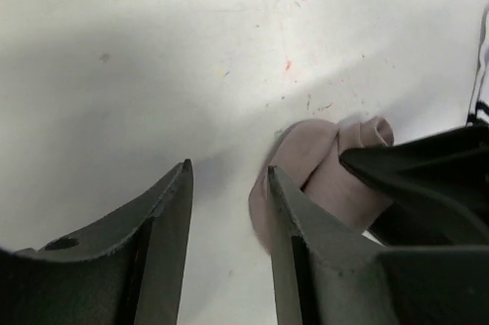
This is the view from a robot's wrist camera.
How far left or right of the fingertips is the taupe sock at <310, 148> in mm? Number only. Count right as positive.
+42

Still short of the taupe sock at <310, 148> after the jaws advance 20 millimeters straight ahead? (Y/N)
Y

